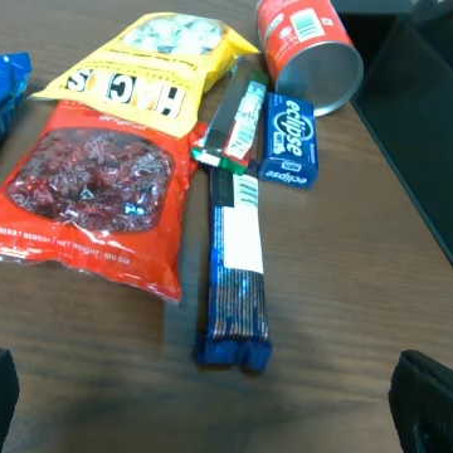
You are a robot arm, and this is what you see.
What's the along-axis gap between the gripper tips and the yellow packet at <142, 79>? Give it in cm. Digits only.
22.3
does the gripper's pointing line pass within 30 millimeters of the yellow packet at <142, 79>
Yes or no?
no
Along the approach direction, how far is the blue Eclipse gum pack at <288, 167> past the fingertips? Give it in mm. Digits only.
197
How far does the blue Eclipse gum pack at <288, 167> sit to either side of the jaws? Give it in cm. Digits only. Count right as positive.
6.1
